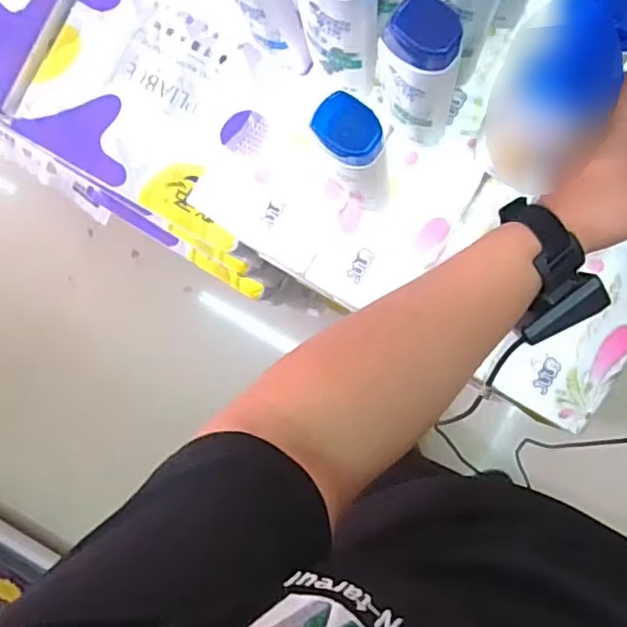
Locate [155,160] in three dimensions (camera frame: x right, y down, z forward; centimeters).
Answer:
(-15.8, -15.4, 60.7)

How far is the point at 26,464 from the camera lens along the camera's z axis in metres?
1.468

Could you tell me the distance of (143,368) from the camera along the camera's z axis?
1.472 meters

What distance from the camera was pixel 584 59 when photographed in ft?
1.177

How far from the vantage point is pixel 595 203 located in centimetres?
38.8

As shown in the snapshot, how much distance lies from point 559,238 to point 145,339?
1.223 meters

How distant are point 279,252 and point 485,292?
0.198 meters

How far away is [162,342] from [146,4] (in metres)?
0.961

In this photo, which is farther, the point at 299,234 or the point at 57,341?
the point at 57,341

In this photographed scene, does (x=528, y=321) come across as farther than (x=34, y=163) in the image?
No

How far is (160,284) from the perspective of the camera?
1.448 m

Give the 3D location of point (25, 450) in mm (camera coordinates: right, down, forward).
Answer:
(-698, 332, 1477)

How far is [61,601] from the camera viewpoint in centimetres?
23.2

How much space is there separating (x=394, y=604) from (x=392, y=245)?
0.312m

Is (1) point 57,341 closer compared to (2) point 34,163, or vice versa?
(2) point 34,163

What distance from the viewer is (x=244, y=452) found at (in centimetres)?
29.9

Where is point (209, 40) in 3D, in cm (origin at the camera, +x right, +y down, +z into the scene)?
(-10.4, -27.4, 60.3)

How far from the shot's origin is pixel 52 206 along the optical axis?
1435mm

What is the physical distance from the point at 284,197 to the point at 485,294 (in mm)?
208

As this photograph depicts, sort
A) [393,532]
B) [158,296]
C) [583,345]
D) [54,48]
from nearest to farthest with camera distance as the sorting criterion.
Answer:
[393,532]
[583,345]
[54,48]
[158,296]

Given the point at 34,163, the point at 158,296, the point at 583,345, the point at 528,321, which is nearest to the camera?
the point at 528,321

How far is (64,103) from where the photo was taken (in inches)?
24.71

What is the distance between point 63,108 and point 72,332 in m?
0.947
